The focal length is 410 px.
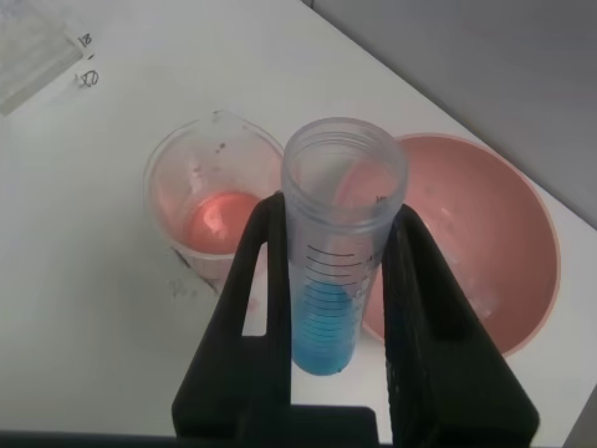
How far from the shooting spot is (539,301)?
253mm

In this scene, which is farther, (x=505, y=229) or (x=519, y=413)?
(x=505, y=229)

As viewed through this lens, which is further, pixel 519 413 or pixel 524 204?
pixel 524 204

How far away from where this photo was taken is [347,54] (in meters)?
0.374

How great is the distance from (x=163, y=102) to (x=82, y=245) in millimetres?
133

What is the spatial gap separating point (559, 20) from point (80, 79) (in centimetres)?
35.6

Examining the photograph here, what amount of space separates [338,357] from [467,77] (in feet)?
0.884

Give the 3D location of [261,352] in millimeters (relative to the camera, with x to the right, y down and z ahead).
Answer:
(-7, 25, 77)

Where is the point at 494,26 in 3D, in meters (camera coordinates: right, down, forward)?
(0.136, -0.137, 0.279)

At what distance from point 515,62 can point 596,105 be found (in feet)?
0.198

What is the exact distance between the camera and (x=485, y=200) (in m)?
0.293

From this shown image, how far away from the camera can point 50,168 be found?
31.3cm

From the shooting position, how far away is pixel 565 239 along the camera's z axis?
13.57 inches

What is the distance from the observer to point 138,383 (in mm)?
276

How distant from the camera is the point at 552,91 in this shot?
0.934ft

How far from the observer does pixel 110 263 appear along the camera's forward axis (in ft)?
0.974

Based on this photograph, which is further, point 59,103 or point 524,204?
point 59,103
